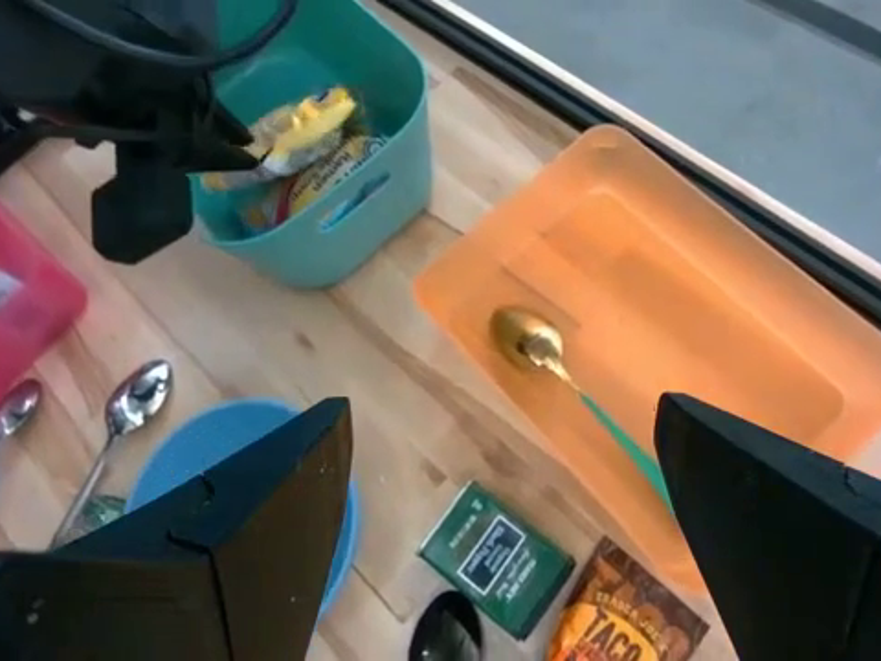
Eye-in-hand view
fingertip approach offset of the bin at pixel column 338, row 204	29.0 cm
sideways and up-down gripper shift to the packet at pixel column 303, row 129	12.3 cm left and 3.8 cm up
lateral move to align with the bin at pixel column 338, row 204	8.9 cm left
jaw tips to the packet at pixel column 303, row 129 forward along the approach axis	35.2 cm
